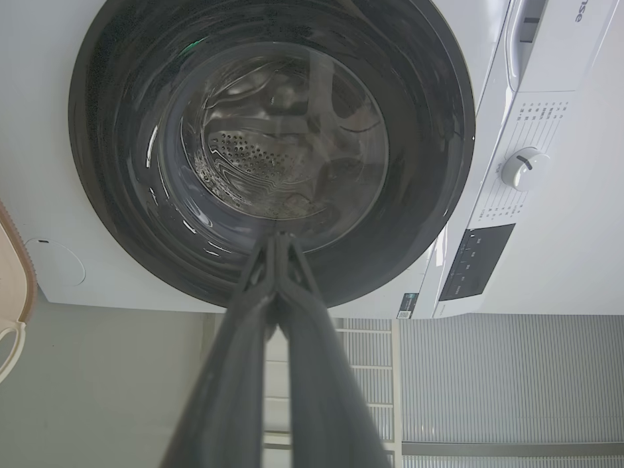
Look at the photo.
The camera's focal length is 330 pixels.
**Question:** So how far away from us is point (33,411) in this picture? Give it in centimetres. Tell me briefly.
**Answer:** From the lens, point (33,411) is about 59.3cm away.

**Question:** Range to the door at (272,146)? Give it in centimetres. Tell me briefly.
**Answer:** The depth of the door at (272,146) is 47.6cm.

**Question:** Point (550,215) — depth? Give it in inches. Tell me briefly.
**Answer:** From the lens, point (550,215) is about 21.3in away.

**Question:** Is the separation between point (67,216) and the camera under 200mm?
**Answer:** no

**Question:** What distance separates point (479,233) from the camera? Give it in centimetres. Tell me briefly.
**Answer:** Measured from the camera, point (479,233) is 52.5cm away.

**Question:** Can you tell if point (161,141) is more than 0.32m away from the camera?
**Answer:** yes

